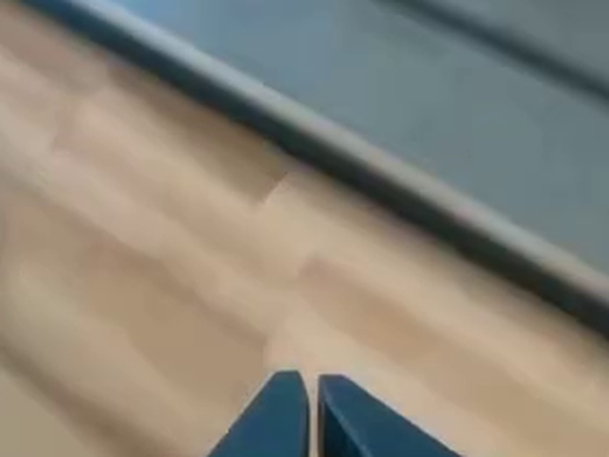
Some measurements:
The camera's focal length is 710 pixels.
> Need to know if the spot at x=481, y=220 is further from the camera than the spot at x=185, y=408.
yes
> Between the spot at x=344, y=279 and the spot at x=501, y=347, what's the distance? Answer in a sentence.
A straight line from the spot at x=344, y=279 to the spot at x=501, y=347 would be 11.2cm long.
> Need to know the nearer one: the spot at x=344, y=279 or the spot at x=148, y=445. Answer in a sentence.
Comparing how far the spot at x=344, y=279 and the spot at x=148, y=445 are from the camera, the nearer is the spot at x=148, y=445.
> The spot at x=196, y=127 or the spot at x=501, y=347, which one's closer? Answer in a sentence.
Checking the spot at x=501, y=347 against the spot at x=196, y=127, the one with less depth is the spot at x=501, y=347.
